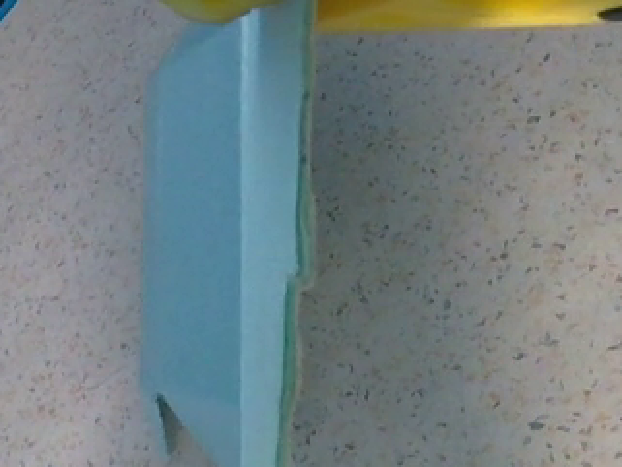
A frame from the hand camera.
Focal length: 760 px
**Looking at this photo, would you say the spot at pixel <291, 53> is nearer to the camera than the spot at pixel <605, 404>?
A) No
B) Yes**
B

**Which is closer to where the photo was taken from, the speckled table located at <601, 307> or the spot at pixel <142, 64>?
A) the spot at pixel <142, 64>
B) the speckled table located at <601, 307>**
B

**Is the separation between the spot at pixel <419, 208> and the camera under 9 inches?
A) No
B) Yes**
A

